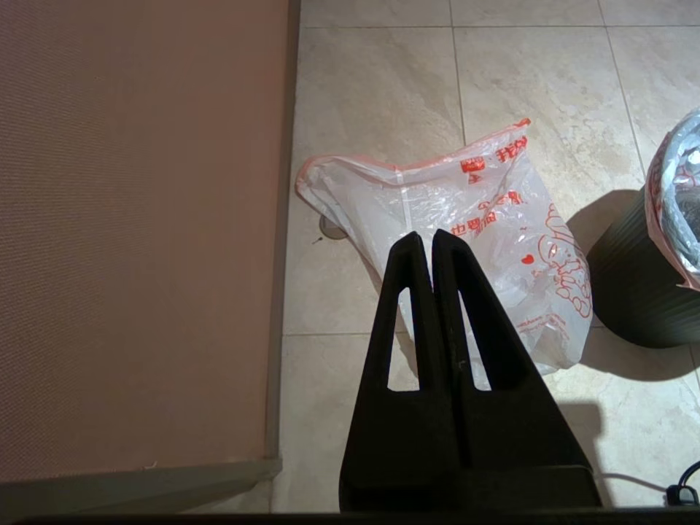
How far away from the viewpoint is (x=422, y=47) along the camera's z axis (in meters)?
0.942

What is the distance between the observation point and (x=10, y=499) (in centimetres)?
21.3

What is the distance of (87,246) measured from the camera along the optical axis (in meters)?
0.266

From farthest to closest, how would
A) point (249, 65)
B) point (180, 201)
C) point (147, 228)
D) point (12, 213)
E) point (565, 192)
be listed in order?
point (565, 192)
point (249, 65)
point (180, 201)
point (147, 228)
point (12, 213)

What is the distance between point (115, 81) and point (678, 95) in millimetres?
998

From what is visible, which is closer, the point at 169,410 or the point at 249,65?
the point at 169,410

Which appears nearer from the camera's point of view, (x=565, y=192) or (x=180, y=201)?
(x=180, y=201)

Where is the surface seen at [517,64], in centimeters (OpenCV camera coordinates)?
(33.1, -39.2, 91.9)

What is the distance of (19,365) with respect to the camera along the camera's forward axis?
0.722 ft

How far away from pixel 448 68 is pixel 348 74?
0.195 m

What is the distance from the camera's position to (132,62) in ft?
1.037

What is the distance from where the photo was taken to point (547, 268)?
0.584m

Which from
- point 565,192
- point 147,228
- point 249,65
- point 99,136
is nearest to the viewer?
point 99,136

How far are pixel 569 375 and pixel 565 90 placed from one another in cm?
55.1

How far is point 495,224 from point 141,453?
1.691 feet

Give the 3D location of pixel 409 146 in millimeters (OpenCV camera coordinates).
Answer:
(106, -205, 839)

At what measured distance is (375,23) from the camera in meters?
0.972

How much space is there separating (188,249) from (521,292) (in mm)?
400

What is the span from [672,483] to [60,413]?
717 mm

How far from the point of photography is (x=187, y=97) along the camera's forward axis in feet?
1.314

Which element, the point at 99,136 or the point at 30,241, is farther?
the point at 99,136

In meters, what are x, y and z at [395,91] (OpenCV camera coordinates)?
(0.087, -0.323, 0.895)

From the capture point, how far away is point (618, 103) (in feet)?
2.864
